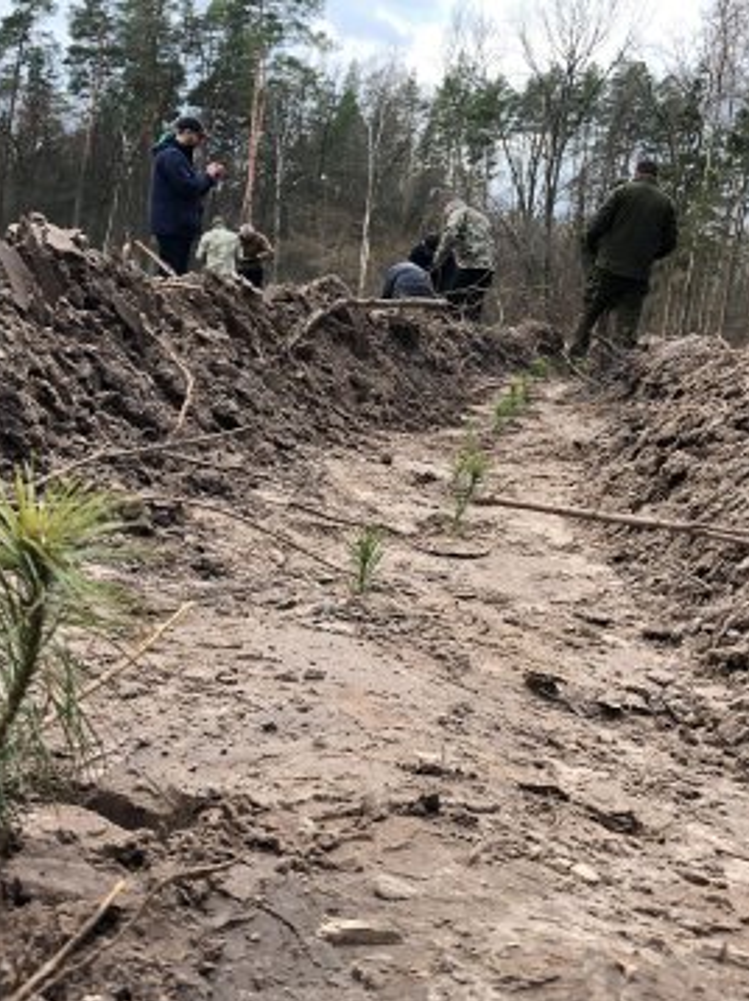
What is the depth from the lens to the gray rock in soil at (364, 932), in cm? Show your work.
Edge pixels: (317, 931), (401, 935)
Actual span across the line of sight ≈ 13.6 cm
Span in the image = √((401 - 317)² + (935 - 931)²) = 84 px
Focal length ≈ 1100 px
Depth = focal length × actual span / span in the image = 1100 × 13.6 / 84 = 178.1 cm
